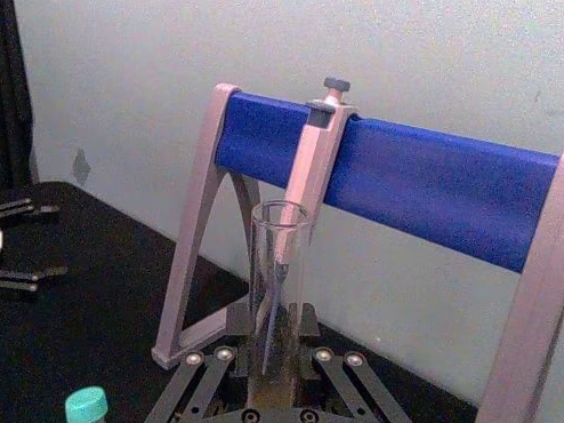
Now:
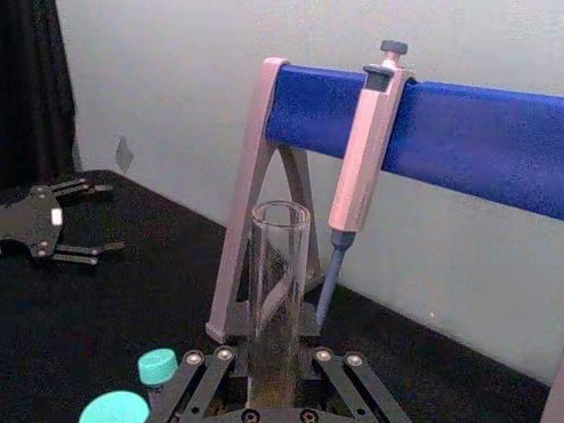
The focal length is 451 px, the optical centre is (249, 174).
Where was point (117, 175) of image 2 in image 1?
[73, 188]
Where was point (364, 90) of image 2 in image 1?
[307, 126]
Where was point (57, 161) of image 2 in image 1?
[13, 171]
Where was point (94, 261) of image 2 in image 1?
[33, 287]
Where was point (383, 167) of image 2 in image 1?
[324, 199]
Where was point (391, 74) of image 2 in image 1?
[332, 111]
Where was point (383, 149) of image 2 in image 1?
[325, 182]
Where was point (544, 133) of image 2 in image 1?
[472, 177]
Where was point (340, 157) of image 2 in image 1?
[283, 187]
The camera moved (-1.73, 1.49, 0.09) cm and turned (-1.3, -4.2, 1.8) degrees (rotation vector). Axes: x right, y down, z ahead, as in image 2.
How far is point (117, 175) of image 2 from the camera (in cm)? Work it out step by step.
In image 1: (73, 188)
Lens distortion: small
Without the rotation = (73, 188) rotated by (1.3, 4.2, -1.8) degrees = (111, 182)
Parallax in y = 182 - 175 = 7 px, too small to triangulate
Depth: about 90.4 cm
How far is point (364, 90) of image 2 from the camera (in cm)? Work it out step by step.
In image 1: (307, 126)
Lens distortion: small
Without the rotation = (307, 126) rotated by (1.3, 4.2, -1.8) degrees = (339, 113)
Parallax in x = 339 - 364 = -25 px
Pixels from centre = 339 - 249 = 90 px
Depth = (focal length * move right - pixels from centre * move ahead) / parallax = (451 * (-1.73) - 90 * 0.09) / (-25) = (-780.23 - 8.1) / (-25) = -788.33 / (-25) = 31.5 cm
